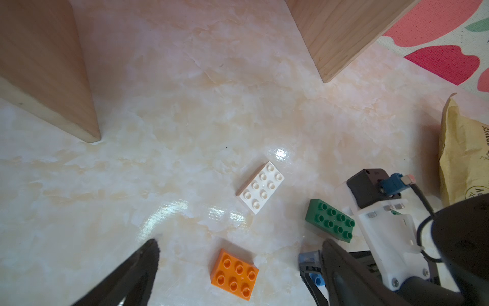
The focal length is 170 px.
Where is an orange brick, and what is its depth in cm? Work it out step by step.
Position in the image: (234, 272)
Endpoints: (214, 265), (254, 284)
Apparent size = sqrt((254 - 214)**2 + (284 - 265)**2) = 44 px
Real size ~ 5.1 cm
Depth = focal length * real size / apparent size = 170 * 5.1 / 44 = 19.7 cm
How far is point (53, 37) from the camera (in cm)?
17.3
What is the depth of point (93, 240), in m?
0.188
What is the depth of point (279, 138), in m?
0.277
